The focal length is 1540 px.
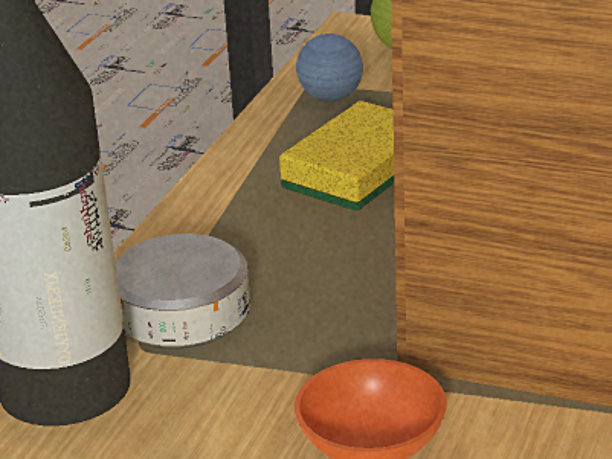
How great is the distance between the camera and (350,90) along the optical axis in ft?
3.940

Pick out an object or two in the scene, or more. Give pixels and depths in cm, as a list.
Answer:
- bottle (31, 182): 79.7 cm
- can (182, 290): 92.7 cm
- sponge (344, 157): 108.0 cm
- ball (330, 67): 118.4 cm

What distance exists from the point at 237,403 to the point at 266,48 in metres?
1.657

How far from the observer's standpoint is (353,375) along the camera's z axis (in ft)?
2.849

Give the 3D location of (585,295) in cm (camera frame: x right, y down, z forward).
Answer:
(15.3, 3.6, 83.4)

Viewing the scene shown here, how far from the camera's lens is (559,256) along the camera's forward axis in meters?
0.828

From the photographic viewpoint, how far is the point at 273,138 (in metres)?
1.168

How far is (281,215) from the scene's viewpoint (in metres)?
1.068

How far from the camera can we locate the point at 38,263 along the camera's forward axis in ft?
2.696

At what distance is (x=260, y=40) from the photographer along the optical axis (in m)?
2.468

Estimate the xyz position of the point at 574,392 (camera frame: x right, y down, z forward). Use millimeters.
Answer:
(153, 93, 870)

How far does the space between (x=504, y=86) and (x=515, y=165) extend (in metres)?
0.046

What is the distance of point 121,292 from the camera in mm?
932
